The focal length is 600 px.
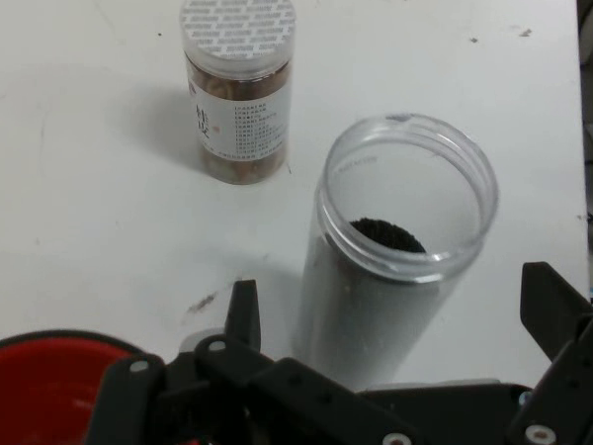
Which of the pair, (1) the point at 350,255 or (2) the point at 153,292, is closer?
(1) the point at 350,255

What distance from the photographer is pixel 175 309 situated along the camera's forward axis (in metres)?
0.36

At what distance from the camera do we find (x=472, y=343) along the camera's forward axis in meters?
0.36

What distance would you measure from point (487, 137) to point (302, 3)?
0.19m

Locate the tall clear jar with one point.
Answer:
[394, 255]

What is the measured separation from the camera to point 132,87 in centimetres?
45.0

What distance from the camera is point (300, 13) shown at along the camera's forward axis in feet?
1.64

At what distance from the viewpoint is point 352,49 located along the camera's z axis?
0.48 metres

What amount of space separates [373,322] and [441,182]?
6.5cm

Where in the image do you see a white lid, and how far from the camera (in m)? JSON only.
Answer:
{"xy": [238, 24], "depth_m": 0.324}

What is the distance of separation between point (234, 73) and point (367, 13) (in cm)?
22.7

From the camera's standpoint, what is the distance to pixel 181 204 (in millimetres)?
401

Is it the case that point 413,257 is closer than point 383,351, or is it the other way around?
point 413,257

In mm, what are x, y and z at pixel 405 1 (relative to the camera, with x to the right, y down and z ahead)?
(93, -189, 515)

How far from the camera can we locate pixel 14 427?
30.2 cm

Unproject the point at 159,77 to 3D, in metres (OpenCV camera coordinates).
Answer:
(-0.104, -0.111, 0.456)

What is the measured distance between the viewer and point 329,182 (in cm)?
21.3

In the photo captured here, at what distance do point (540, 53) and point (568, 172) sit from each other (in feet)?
0.39

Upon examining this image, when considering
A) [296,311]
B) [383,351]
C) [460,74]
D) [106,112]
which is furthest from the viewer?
[460,74]
